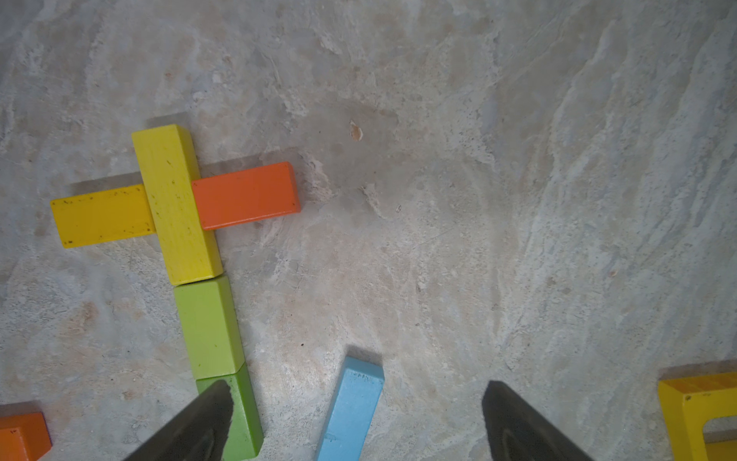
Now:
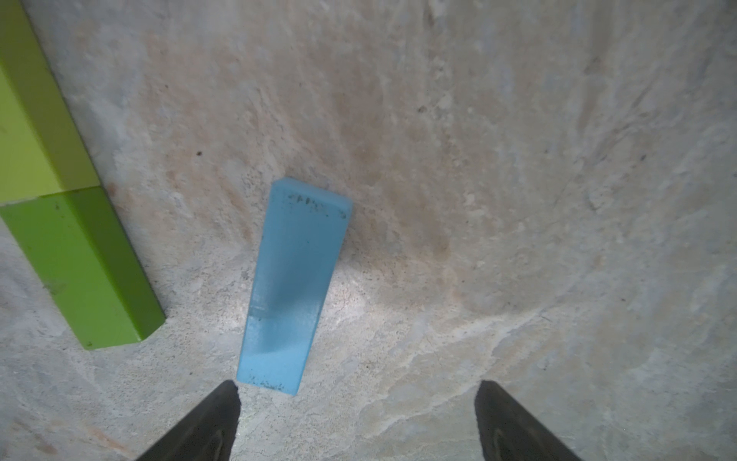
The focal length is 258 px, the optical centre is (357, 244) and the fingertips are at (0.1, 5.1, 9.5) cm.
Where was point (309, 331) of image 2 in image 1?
[360, 447]
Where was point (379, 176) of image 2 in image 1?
[397, 355]
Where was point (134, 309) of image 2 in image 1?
[254, 437]
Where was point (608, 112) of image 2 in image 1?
[506, 325]
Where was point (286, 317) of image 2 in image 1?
[347, 439]
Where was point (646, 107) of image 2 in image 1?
[524, 323]
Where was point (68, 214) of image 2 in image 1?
[234, 383]
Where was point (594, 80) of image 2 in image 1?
[497, 312]
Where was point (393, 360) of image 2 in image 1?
out of view
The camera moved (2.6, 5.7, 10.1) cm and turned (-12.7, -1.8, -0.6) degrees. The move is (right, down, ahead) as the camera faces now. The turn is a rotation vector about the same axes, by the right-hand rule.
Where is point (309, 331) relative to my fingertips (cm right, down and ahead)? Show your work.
Match in image 1: (360, 447)
Lens distortion: small
Without the rotation = (360, 447) rotated by (12.7, 1.8, 0.6) degrees = (366, 367)
Disparity in x = 366 - 309 = 57 px
Pixels from centre = 366 - 357 = 9 px
Depth = (focal length * move right - pixels from centre * move ahead) / disparity = (258 * 2.6 - 9 * 10.1) / 57 = (670.8 - 90.9) / 57 = 579.9 / 57 = 10.2 cm
Right of the camera: about -1.9 cm
Down from the camera: about 3.2 cm
From the fingertips = (right, down, depth) - fingertips = (-1.9, 3.2, 10.2) - (0.1, 5.1, 9.5) = (-2.0, -1.9, 0.7) cm
Between the fingers? maybe
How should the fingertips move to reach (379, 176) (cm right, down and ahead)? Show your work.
Match in image 1: (397, 355)
Lens distortion: small, but non-square pixels can throw off triangulation
Estimated depth: about 10.0 cm
Right of the camera: about 0.9 cm
Down from the camera: about -2.4 cm
From the fingertips = (right, down, depth) - fingertips = (0.9, -2.4, 10.0) - (0.1, 5.1, 9.5) = (0.8, -7.5, 0.5) cm
Between the fingers? no
